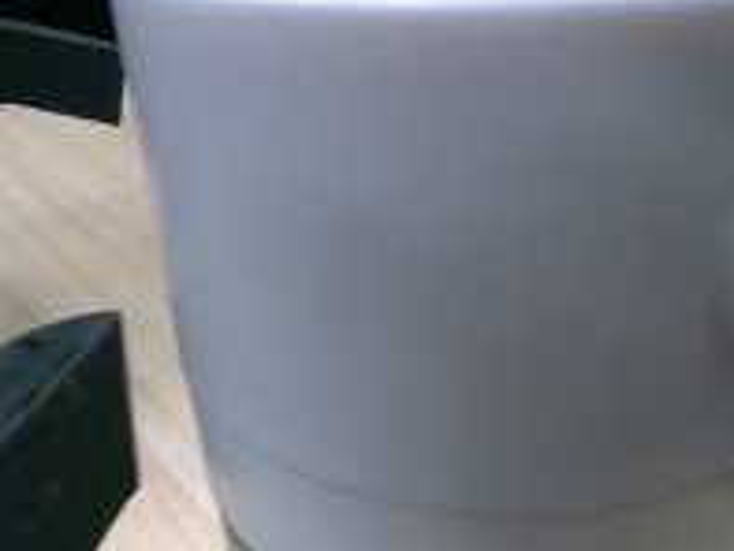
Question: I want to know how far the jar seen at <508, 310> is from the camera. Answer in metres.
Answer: Roughly 0.046 metres from the viewpoint.

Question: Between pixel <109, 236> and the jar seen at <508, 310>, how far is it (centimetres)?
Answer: Approximately 29.8 centimetres.

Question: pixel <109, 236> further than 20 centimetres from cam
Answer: yes

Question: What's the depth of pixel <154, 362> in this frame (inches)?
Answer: Roughly 9.5 inches.

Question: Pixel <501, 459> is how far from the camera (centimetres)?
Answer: Its depth is about 5.1 centimetres.

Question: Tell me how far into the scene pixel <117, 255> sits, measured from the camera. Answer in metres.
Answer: Looks like 0.307 metres.

